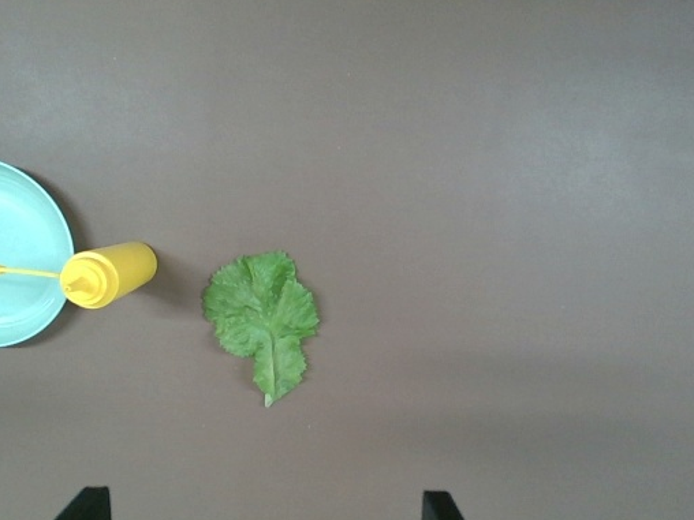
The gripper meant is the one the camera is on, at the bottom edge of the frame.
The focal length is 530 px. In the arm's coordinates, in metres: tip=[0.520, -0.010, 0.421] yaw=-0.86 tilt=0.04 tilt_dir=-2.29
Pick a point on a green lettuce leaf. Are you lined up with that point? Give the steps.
Green lettuce leaf: pixel (262, 311)
Where the gripper would land: (290, 305)
Gap right in the picture ≈ -0.029 m
Gap up in the picture ≈ -0.006 m
Picture right, in the arm's axes = (cos(yaw), sin(yaw)) = (cos(-0.86), sin(-0.86)) = (0.652, -0.758)
Picture up, in the arm's axes = (-sin(yaw), cos(yaw)) = (0.758, 0.652)
Move = gap right × picture right + gap up × picture up = -0.029 × (0.652, -0.758) + (-0.006) × (0.758, 0.652) = (-0.023, 0.018) m
Goal = tip + move = (0.520, -0.010) + (-0.023, 0.018) = (0.497, 0.008) m
Distance to move = √((-0.023)² + 0.018²) = 0.029 m
Lined up (within 0.02 m)? 0.029 ≥ 0.02, so no
